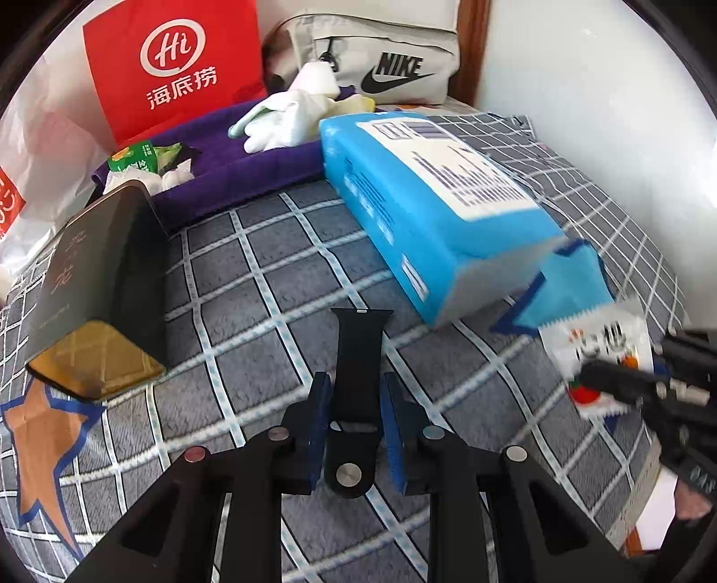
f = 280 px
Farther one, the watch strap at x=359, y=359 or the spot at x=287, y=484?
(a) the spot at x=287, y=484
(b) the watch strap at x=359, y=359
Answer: b
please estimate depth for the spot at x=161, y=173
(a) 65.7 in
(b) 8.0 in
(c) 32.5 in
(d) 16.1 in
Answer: b
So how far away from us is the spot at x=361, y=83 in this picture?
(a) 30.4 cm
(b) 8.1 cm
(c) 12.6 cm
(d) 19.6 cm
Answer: a
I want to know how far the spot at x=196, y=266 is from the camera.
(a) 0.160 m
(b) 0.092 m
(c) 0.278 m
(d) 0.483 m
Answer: a
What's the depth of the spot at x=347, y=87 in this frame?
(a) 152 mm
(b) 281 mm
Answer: b
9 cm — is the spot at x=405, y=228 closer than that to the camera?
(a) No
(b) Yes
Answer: a
